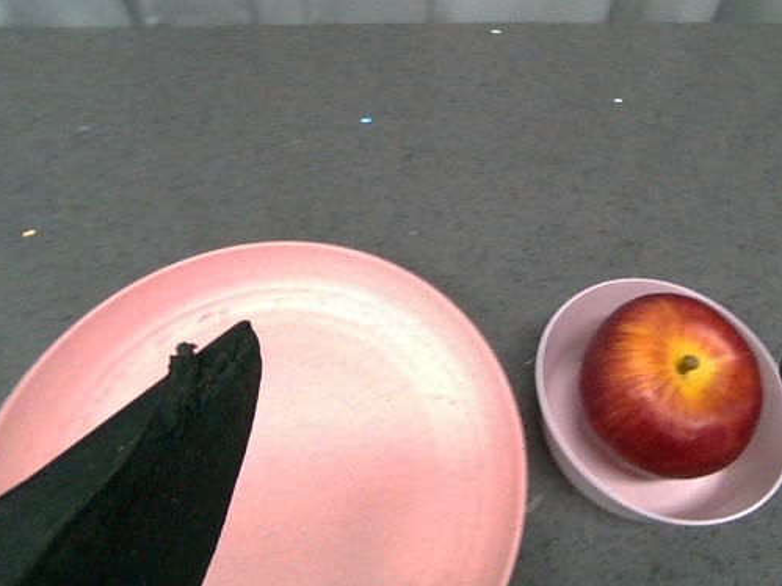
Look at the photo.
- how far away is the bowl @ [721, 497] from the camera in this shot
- 281mm or so.
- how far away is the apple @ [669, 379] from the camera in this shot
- 263mm or so.
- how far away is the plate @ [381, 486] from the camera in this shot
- 281mm or so.
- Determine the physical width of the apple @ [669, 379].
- Something like 76mm.
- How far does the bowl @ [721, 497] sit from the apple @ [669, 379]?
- They're about 67mm apart.
